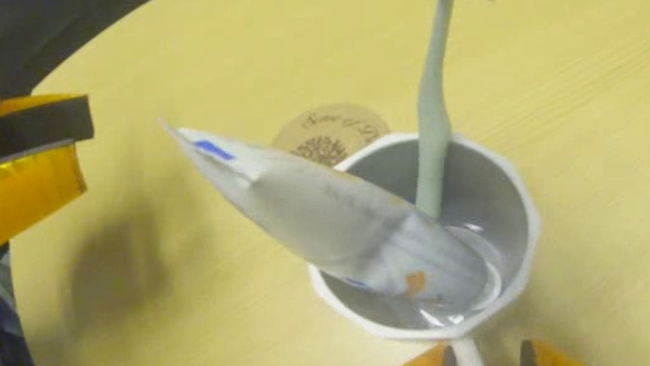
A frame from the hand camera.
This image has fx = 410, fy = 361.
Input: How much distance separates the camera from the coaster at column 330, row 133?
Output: I'd estimate 0.274 metres.
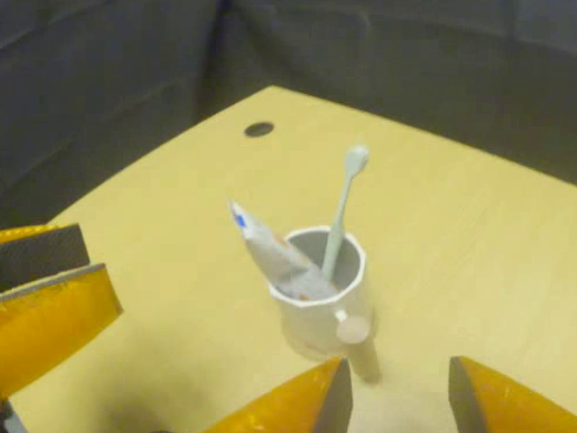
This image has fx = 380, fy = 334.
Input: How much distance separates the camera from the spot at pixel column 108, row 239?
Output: I'd estimate 0.489 metres.
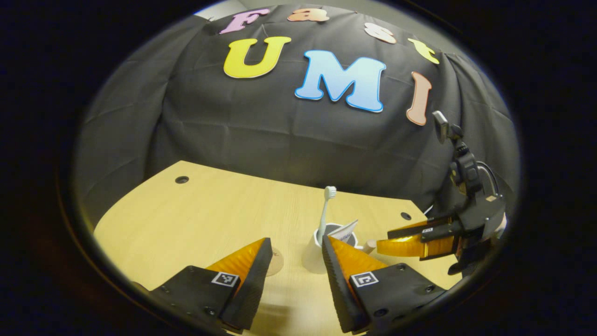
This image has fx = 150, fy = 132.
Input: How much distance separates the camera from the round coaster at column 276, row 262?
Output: I'd estimate 0.267 metres.
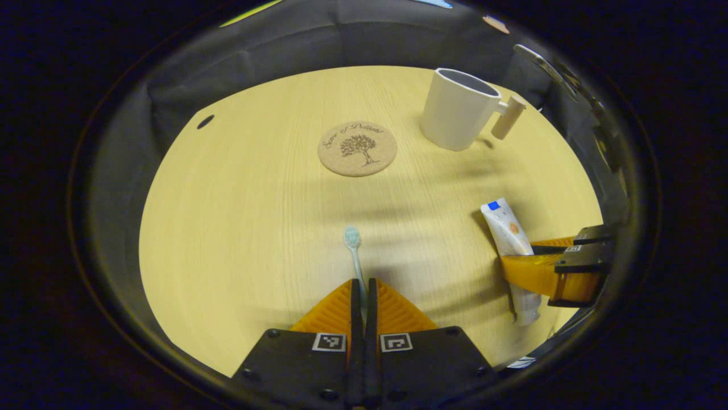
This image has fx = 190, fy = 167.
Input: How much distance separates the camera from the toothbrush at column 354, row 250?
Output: I'd estimate 0.156 metres.
